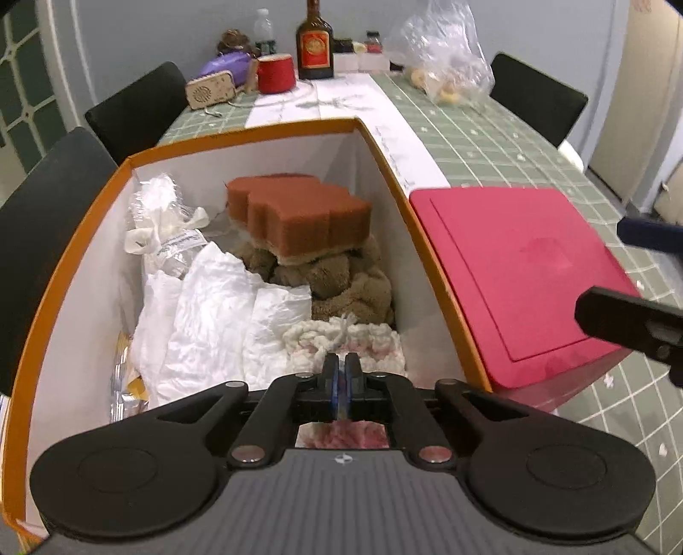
Input: How much farther from the camera is the spot at pixel 371,187 than the brown sponge at 299,214 in meters? Just the number.
Output: 0.047
Input: How much distance separates the camera from the pink-and-white knitted toy in meters? Just the number.
Output: 0.148
Input: distance from camera to the spot at pixel 513,293 in meters? Just the number.
Output: 0.120
Input: Give the pixel coordinates of an orange box.
Output: 77,239
